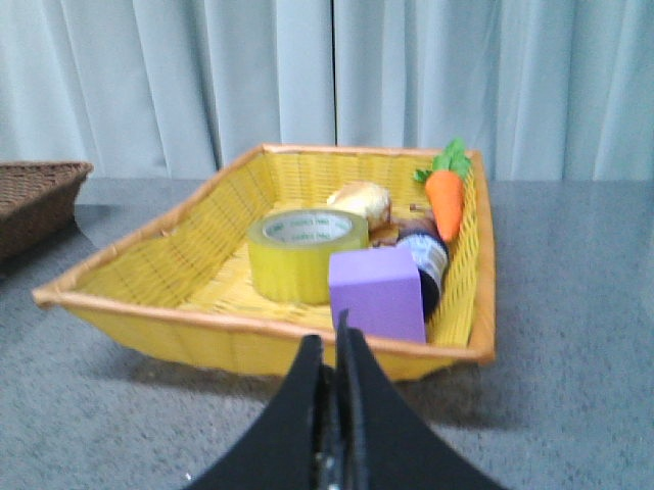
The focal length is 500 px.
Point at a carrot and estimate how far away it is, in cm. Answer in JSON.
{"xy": [444, 181], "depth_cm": 53.3}
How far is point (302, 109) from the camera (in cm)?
75.6
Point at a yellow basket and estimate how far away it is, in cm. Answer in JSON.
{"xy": [169, 291], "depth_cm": 43.0}
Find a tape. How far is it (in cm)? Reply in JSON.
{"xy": [284, 244], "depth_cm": 42.3}
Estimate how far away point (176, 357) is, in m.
0.35
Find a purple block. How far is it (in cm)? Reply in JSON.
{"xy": [373, 281], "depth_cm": 32.0}
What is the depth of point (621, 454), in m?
0.28
